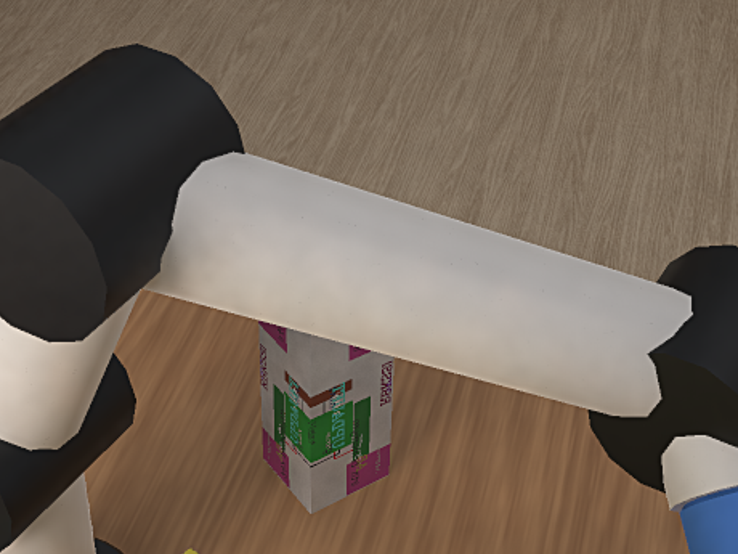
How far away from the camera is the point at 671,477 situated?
2.456 feet

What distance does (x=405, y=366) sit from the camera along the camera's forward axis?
1.145m

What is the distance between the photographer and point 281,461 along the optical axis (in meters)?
1.035

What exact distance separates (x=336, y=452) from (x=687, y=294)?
1.080ft

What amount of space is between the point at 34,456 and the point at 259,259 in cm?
20.0

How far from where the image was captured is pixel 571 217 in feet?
9.342

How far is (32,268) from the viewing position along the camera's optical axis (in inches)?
24.66

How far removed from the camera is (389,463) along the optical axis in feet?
3.427

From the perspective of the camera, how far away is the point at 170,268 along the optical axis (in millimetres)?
648

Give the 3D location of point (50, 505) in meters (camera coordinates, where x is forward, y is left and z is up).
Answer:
(0.798, 0.175, -0.125)

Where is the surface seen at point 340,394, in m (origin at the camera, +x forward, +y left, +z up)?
(0.967, 0.019, -0.079)

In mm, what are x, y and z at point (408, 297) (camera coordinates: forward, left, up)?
(677, -19, -10)

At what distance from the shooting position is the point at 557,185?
2.933 m

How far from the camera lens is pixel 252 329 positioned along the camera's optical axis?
3.858 feet
